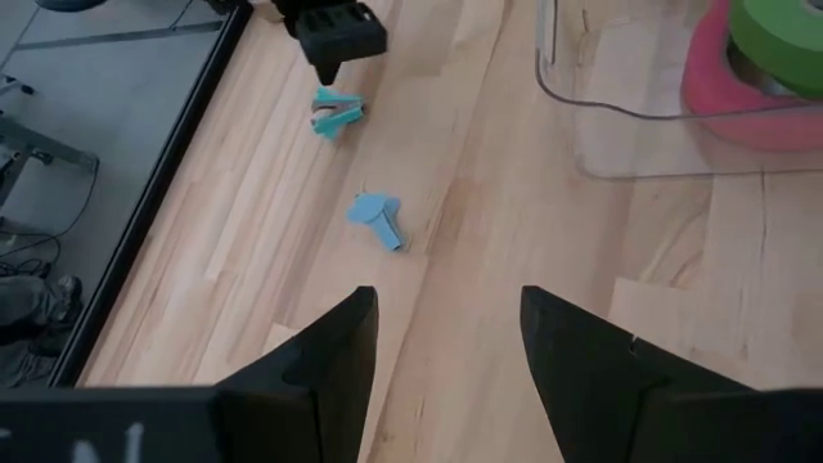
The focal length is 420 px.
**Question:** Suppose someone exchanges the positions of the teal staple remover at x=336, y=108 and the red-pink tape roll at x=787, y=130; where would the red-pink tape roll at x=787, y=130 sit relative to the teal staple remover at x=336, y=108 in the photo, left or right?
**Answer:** left

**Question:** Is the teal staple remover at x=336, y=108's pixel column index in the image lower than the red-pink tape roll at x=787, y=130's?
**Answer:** yes

